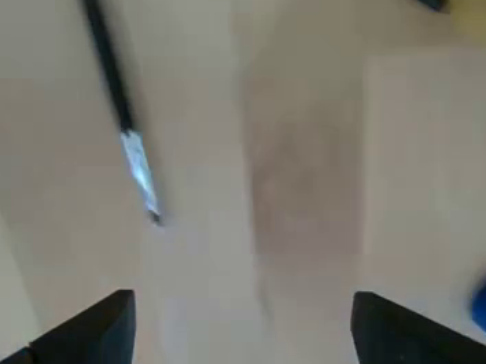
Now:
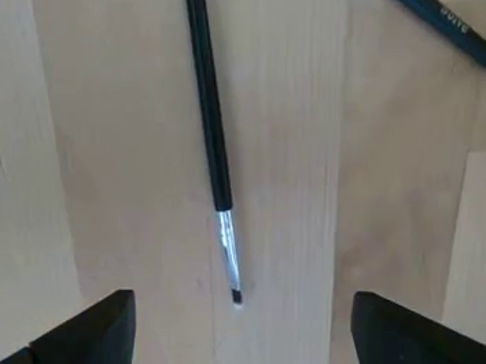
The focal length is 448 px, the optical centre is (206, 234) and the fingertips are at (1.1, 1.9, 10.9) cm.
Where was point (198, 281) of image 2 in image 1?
[114, 199]
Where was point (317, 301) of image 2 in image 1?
[236, 217]
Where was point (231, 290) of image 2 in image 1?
[149, 211]
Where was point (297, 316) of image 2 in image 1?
[218, 233]
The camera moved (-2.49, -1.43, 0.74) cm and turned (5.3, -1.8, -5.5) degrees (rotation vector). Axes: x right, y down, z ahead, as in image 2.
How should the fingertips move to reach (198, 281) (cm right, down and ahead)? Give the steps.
Match in image 1: (114, 199)
Lens distortion: small
With the camera's turn undone = (114, 199) rotated by (-5.3, 1.8, 5.5) degrees = (131, 233)
Disparity in x = 131 - 198 = -67 px
Pixels from centre = 131 - 206 = -75 px
Depth = (focal length · move right - pixels from centre · move ahead) / disparity = (448 · (-2.49) - (-75) · 0.74) / (-67) = (-1115.52 - (-55.5)) / (-67) = -1060.02 / (-67) = 15.8 cm
Right of the camera = (x - centre x) · depth / focal length = (198 - 206) · 15.8 / 448 = -0.3 cm
Down from the camera = (y - centre y) · depth / focal length = (281 - 234) · 15.8 / 448 = 1.7 cm
Offset = (right, down, depth) - fingertips = (-0.3, 1.7, 15.8) - (1.1, 1.9, 10.9) = (-1.4, -0.2, 4.9) cm
Between the fingers? no
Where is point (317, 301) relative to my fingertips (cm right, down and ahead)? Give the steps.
Match in image 1: (236, 217)
Lens distortion: small
With the camera's turn undone = (236, 217) rotated by (-5.3, 1.8, 5.5) degrees = (250, 262)
Disparity in x = 250 - 317 = -67 px
Pixels from centre = 250 - 206 = 44 px
Depth = (focal length · move right - pixels from centre · move ahead) / disparity = (448 · (-2.49) - 44 · 0.74) / (-67) = (-1115.52 - 32.56) / (-67) = -1148.08 / (-67) = 17.1 cm
Right of the camera = (x - centre x) · depth / focal length = (317 - 206) · 17.1 / 448 = 4.2 cm
Down from the camera = (y - centre y) · depth / focal length = (301 - 234) · 17.1 / 448 = 2.6 cm
Offset = (right, down, depth) - fingertips = (4.2, 2.6, 17.1) - (1.1, 1.9, 10.9) = (3.1, 0.7, 6.2) cm
Between the fingers? no
